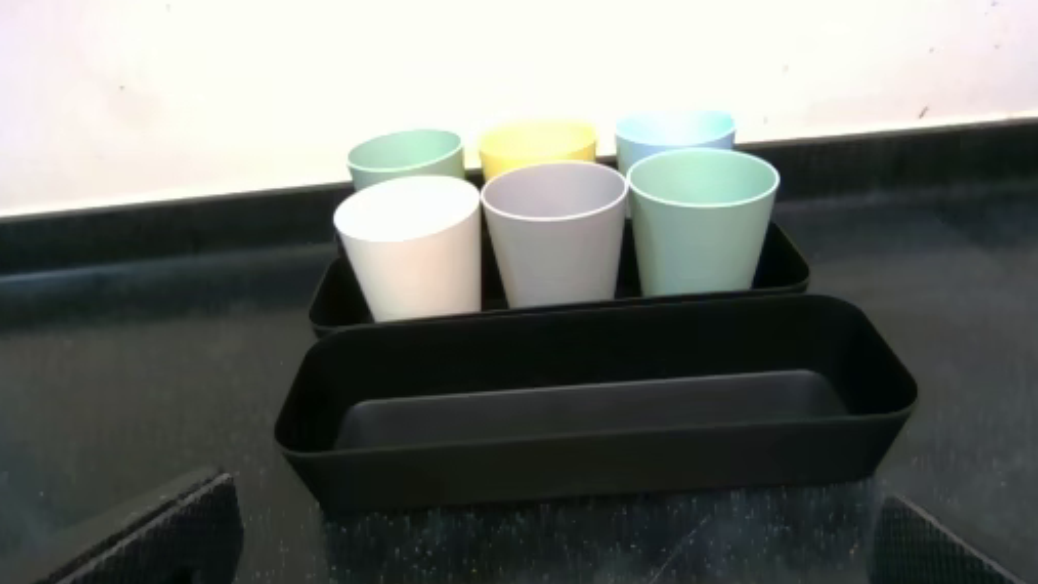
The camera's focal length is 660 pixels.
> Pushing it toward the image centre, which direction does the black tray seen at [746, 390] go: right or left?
Left.
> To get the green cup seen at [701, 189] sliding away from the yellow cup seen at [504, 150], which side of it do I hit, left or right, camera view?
Left.
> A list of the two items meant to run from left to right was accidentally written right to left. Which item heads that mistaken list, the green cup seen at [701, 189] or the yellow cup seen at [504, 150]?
The green cup.
